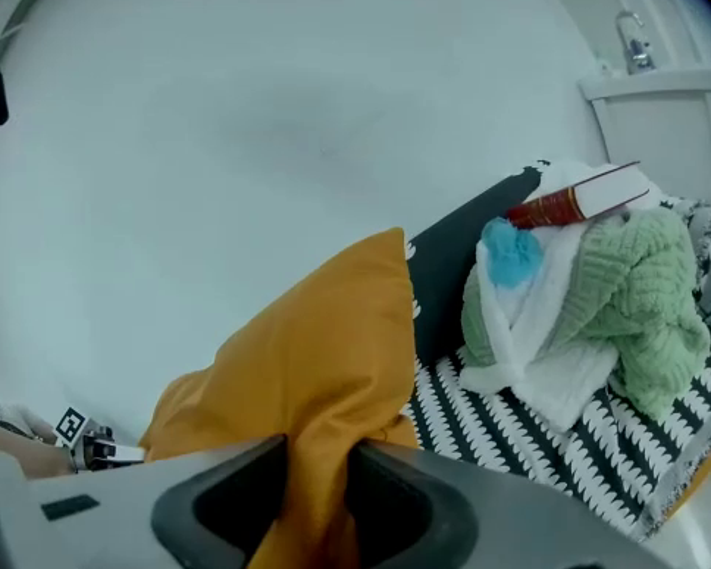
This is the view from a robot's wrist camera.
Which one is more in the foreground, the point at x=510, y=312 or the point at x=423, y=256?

point at x=510, y=312

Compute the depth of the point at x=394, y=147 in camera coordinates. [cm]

52.1

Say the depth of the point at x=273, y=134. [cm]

47.2

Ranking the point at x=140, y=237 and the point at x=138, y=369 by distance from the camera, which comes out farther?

point at x=138, y=369

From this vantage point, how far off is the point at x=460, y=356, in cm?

53.6

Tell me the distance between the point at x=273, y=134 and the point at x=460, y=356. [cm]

70.8

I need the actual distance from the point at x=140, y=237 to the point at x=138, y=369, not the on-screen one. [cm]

55.2

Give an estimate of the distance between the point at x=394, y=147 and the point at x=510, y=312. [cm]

44.2

